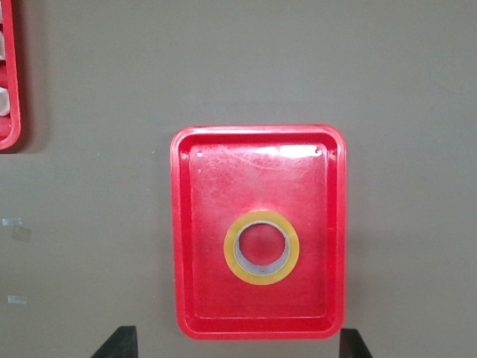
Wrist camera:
### Is the breadth of the red tray located at (269, 183) smaller than 10 centimetres? Write 1 for yes and 0 for no.
0

### How wide do my fingers need to spread to hold the tape located at (257, 274)?
Roughly 10.9 centimetres.

### The tape located at (257, 274) — depth?
Its depth is about 51.5 centimetres.

### please estimate depth for the red tray located at (269, 183)
Approximately 54.7 centimetres.

